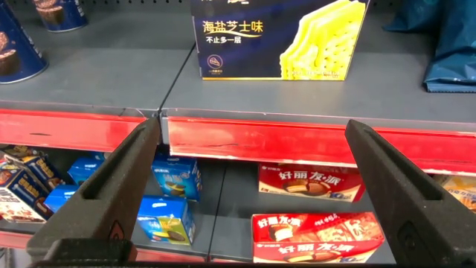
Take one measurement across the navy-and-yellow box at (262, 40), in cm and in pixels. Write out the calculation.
Real span ≈ 18.6 cm
Edges: (196, 40), (356, 40)
Apparent span = 356 - 196 = 160 px
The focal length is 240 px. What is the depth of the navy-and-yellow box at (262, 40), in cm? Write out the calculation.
Depth = focal length * real span / apparent span = 240 * 18.6 / 160 = 27.9 cm
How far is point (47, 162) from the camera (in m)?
0.615
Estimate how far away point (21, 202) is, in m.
0.562
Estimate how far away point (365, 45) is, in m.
0.379
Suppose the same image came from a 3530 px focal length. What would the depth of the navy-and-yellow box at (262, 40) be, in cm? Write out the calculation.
Depth = focal length * real span / apparent span = 3530 * 18.6 / 160 = 410.4 cm
